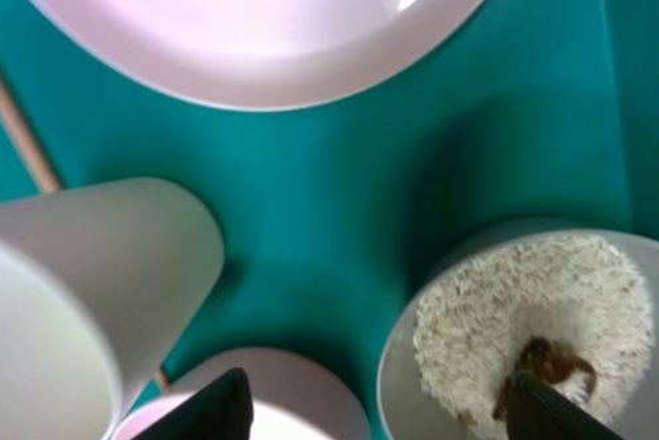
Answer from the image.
How far past the fingertips, in the pointing direction, is the chopstick at (x=16, y=119)?
A: 5.1 cm
B: 2.5 cm
C: 1.2 cm
D: 10.5 cm
Answer:
D: 10.5 cm
How far must I translate sideways so my jaws align with the round pinkish-white plate at (x=244, y=54)?
A: left by 4.7 cm
B: right by 4.7 cm
Answer:
A: left by 4.7 cm
If you want to line up with the chopstick at (x=16, y=119), is it a left or a right move?
A: left
B: right
Answer:
A: left
Determine the axial distance between the fingertips and the round pinkish-white plate at (x=244, y=54).
A: 14.8 cm
B: 3.3 cm
C: 9.0 cm
D: 5.4 cm
Answer:
C: 9.0 cm
In the wrist camera's image, what's the vertical gap between the round pinkish-white plate at (x=244, y=54) and the gripper's pointing direction?
A: up by 6.7 cm
B: down by 6.7 cm
Answer:
A: up by 6.7 cm
wrist view, fingers at the chopstick at (x=16, y=119), up or down?
A: up
B: down
Answer:
A: up
